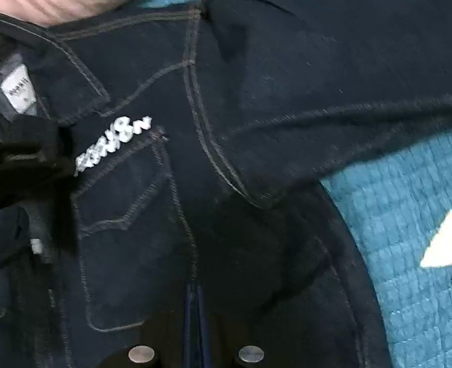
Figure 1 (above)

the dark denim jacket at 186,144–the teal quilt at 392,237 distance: 14.9 centimetres.
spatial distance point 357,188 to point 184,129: 12.2 centimetres.
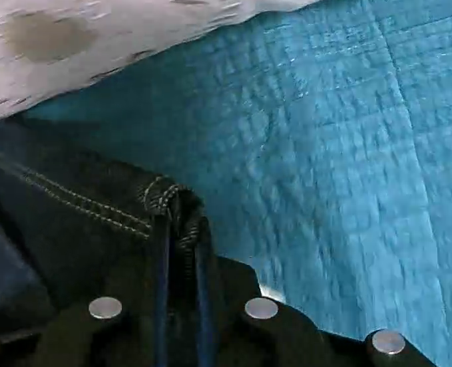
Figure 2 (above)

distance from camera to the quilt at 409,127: 20.7 centimetres.
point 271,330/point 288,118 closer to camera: Point 271,330.
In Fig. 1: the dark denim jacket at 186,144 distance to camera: 22.0 centimetres.
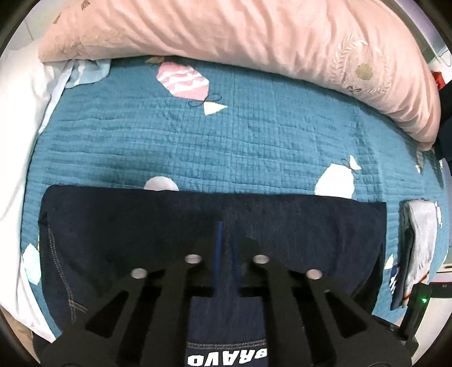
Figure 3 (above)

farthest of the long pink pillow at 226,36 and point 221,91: Point 221,91.
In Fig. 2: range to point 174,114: 22.2 centimetres.
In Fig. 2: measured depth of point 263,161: 21.8 centimetres.
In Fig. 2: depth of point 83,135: 22.9 centimetres.
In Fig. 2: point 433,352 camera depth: 20.4 centimetres.
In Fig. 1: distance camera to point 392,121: 17.3 centimetres.
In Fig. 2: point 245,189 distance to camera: 21.9 centimetres.
